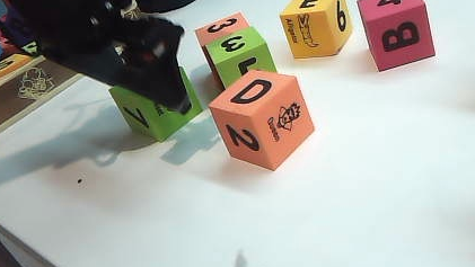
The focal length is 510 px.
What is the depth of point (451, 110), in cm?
37.2
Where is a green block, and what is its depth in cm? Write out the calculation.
Pixel: (238, 53)
Endpoints: (215, 68), (267, 46)
Span in pixels = √((267 - 215)² + (68 - 46)²) = 56 px
Real span ≈ 4.9 cm
Distance from the camera = focal length · real span / span in pixels = 510 · 4.9 / 56 = 44.6 cm
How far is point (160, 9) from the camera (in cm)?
78.5
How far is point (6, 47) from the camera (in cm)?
67.1
